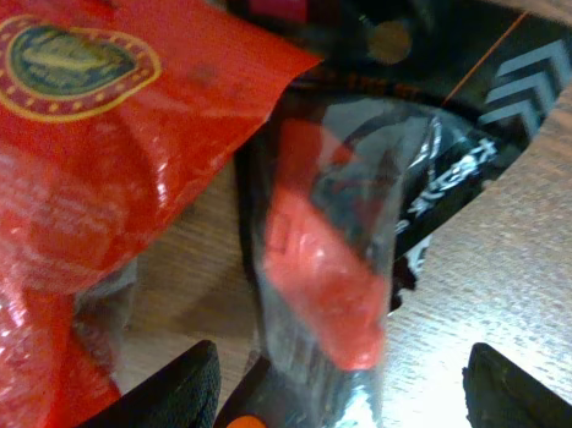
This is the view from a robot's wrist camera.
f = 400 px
Input: Would you say the red snack packet near (114, 94) is less than 1.7 inches from the gripper's fingertips?
Output: nope
